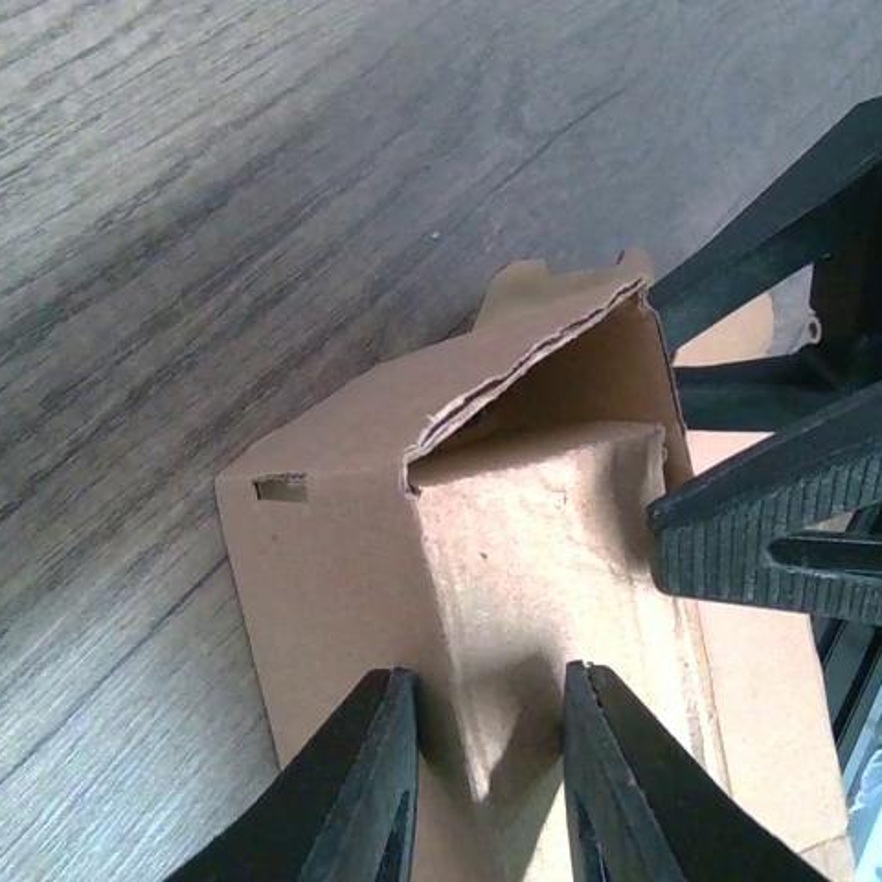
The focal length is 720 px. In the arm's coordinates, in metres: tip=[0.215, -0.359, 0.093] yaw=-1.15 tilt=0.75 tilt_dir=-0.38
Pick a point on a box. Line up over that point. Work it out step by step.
Box: at (443, 522)
Spot straight below the gripper: (489, 709)
Error right in the image ≈ -0.010 m
Error up in the image ≈ 0.025 m
Image right, in the arm's axes = (cos(yaw), sin(yaw)) = (cos(-1.15), sin(-1.15)) = (0.408, -0.913)
Image up, in the arm's axes = (-sin(yaw), cos(yaw)) = (0.913, 0.408)
Move = error right · image right + error up · image up = -0.010 · (0.408, -0.913) + 0.025 · (0.913, 0.408) = (0.019, 0.019) m
Goal = tip + move = (0.215, -0.359) + (0.019, 0.019) = (0.234, -0.340) m
Length of the move = √(0.019² + 0.019²) = 0.027 m
Lined up to begin with (within 0.02 m)? 0.027 ≥ 0.02, so no
